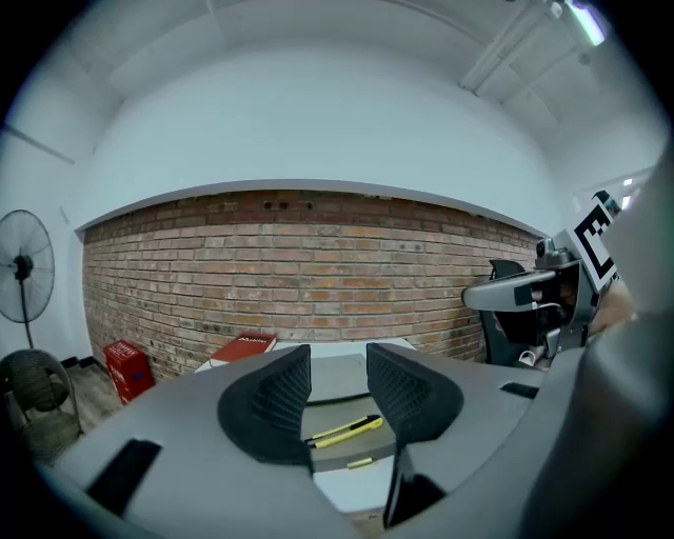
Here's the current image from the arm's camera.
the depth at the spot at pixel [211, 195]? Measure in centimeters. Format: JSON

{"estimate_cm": 61.8}

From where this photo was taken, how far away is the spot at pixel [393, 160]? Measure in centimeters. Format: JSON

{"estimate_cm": 57.4}

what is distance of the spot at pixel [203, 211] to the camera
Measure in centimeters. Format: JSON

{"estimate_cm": 61.4}

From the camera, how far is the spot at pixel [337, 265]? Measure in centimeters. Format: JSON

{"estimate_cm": 68.0}

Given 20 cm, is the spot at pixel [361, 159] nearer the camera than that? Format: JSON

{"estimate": false}

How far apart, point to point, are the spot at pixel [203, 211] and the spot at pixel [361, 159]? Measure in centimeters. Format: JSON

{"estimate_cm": 76.5}

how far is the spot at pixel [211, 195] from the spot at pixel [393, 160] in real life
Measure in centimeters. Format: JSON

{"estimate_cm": 86.1}

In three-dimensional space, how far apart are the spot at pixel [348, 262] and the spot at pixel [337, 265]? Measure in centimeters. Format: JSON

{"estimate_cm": 4.8}

